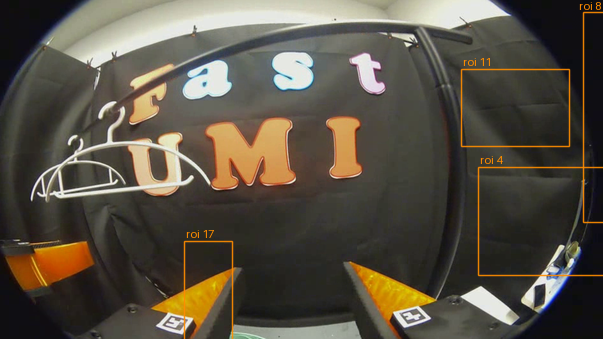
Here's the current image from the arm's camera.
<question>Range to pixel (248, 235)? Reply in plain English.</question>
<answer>It's about 88.9 centimetres away.</answer>
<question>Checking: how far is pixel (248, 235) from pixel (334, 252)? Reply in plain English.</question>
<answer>Roughly 44.2 centimetres in a straight line.</answer>
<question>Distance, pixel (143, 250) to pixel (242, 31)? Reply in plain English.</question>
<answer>Close to 151.7 centimetres.</answer>
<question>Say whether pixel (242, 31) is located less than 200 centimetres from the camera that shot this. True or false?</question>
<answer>true</answer>
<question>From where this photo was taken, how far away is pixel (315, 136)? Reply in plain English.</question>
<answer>The depth is 91.3 centimetres.</answer>
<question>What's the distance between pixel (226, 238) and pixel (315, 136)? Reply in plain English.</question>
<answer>My estimate is 68.3 centimetres.</answer>
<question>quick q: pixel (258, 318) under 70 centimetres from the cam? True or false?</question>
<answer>false</answer>
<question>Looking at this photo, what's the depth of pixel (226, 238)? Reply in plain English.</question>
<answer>It's 87.8 centimetres away.</answer>
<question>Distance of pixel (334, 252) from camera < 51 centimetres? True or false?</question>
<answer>false</answer>
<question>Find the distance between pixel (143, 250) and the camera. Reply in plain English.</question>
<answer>The camera is 80.3 centimetres from pixel (143, 250).</answer>
